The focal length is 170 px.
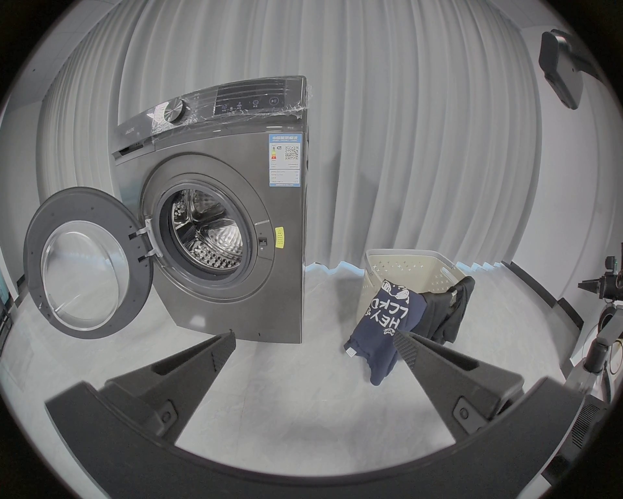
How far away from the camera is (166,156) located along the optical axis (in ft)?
0.993

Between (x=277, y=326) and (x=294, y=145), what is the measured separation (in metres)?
0.557

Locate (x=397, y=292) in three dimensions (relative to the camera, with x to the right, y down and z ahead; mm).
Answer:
(236, 118, 427)

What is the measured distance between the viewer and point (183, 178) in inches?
13.39

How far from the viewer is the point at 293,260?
438 millimetres

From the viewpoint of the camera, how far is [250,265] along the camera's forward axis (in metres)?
0.454

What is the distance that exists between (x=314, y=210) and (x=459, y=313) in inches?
34.04

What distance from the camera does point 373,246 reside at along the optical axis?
3.417 feet

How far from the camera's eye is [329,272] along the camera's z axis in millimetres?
1114

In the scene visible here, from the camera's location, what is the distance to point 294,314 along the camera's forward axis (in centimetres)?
53.7

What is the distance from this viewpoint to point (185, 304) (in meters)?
0.538

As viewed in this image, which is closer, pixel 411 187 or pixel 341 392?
pixel 341 392

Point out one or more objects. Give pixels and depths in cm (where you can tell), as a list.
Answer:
- tripod stand (604, 325)
- navy garment (385, 317): 45.4 cm
- basket (414, 269): 69.8 cm

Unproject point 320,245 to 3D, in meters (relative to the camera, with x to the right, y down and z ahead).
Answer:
(0.060, -0.026, 1.091)

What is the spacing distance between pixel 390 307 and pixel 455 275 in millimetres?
372

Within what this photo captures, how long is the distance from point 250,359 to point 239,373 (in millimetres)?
69

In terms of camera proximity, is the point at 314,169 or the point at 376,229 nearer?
the point at 314,169

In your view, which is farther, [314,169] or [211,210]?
[314,169]
